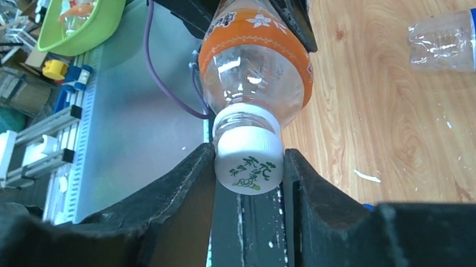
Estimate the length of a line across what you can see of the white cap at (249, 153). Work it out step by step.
True size ≈ 3.8 cm
Edge pixels: (249, 104), (249, 194)
Size in the image = 194 − 104 = 90 px
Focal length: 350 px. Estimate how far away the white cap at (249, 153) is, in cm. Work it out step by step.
Depth = focal length × true size / size in the image = 350 × 3.8 / 90 = 14.8 cm
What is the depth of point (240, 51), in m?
0.166
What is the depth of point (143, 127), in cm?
67.5
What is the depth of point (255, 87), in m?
0.161
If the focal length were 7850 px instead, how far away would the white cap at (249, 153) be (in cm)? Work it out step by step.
Depth = focal length × true size / size in the image = 7850 × 3.8 / 90 = 331.4 cm
